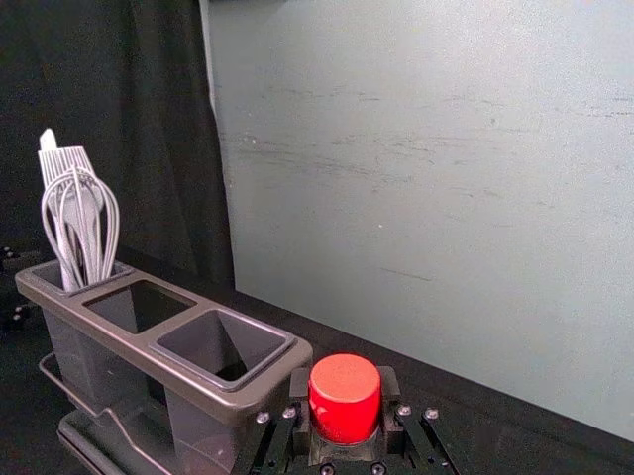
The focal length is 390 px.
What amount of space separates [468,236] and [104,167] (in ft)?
2.44

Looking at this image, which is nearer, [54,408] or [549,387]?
[54,408]

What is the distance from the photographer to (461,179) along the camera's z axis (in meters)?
0.66

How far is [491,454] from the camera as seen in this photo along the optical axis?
1.091 feet

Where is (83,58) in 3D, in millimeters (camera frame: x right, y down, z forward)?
(-444, -344, 738)

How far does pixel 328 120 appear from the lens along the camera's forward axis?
30.06 inches

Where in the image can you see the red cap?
(344, 398)

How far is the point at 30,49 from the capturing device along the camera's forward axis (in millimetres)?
684

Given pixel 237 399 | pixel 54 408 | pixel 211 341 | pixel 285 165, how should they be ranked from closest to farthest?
pixel 237 399 → pixel 211 341 → pixel 54 408 → pixel 285 165

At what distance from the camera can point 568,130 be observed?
55.2 centimetres

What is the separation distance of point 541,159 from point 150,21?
0.77 meters

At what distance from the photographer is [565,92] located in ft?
1.77

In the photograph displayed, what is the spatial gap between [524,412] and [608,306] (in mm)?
330

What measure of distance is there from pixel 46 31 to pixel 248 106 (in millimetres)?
382

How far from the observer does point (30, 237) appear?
2.522 ft

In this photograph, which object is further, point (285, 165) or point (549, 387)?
point (285, 165)

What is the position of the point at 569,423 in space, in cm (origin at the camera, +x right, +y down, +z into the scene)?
(23.8, 17.4, 36.4)

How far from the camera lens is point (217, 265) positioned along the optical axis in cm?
100.5
